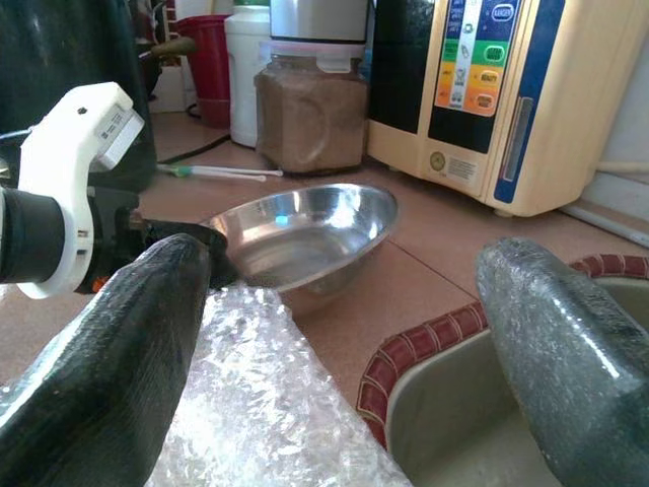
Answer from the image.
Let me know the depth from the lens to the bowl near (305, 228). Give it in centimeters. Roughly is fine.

34 centimeters

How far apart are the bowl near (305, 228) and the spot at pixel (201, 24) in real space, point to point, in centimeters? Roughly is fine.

47 centimeters

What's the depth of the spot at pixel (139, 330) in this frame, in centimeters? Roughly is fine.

6 centimeters

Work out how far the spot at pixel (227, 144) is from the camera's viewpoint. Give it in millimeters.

615 millimeters

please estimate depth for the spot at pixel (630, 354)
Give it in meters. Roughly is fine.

0.06 meters

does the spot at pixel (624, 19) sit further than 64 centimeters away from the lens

No

